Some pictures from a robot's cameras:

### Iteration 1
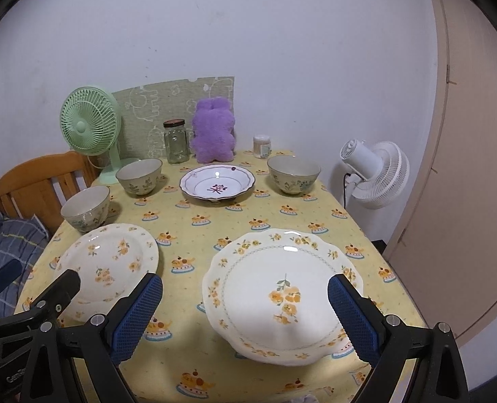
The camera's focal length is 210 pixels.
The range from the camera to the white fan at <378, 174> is 66.7 cm.
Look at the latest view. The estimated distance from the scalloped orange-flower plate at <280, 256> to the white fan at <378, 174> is 58.8 cm.

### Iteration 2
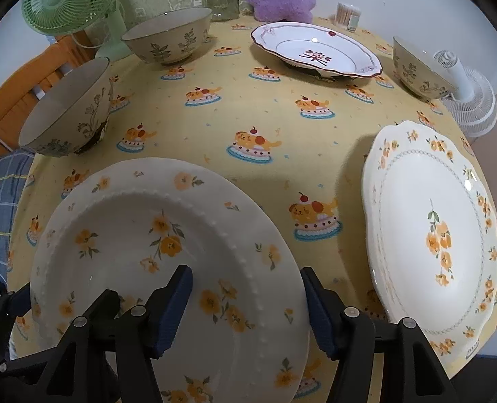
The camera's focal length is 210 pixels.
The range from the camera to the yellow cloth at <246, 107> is 19.1 cm.
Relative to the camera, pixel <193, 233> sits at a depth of 11.7 cm.

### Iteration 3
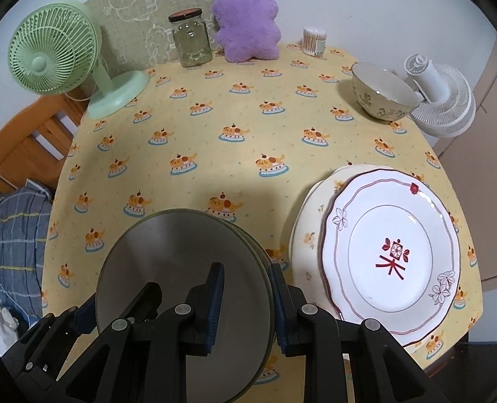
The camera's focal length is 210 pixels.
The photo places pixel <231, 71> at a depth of 37.3 cm.
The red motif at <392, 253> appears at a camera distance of 17.6 cm.

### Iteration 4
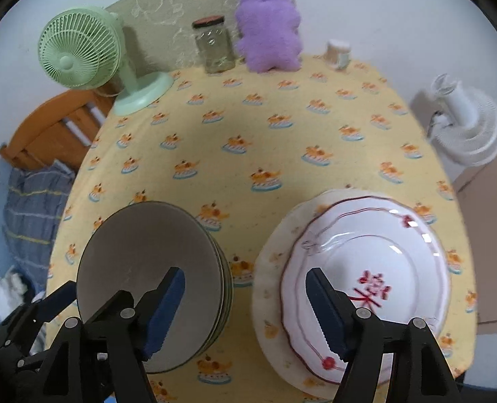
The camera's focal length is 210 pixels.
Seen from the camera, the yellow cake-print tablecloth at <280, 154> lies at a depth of 28.5 cm.
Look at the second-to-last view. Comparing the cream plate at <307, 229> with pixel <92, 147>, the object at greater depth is pixel <92, 147>.

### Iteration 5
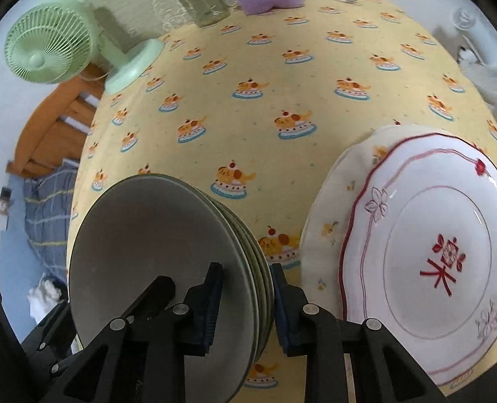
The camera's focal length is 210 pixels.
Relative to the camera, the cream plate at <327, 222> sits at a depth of 12.0 cm.
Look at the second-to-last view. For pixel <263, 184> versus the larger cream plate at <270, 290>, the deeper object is pixel <263, 184>.
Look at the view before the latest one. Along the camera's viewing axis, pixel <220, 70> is 42.5 cm out.
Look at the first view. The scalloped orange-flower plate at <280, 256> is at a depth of 32.1 cm.
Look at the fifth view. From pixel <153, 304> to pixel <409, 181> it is 18.0 cm.
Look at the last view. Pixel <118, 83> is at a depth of 33.0 cm.
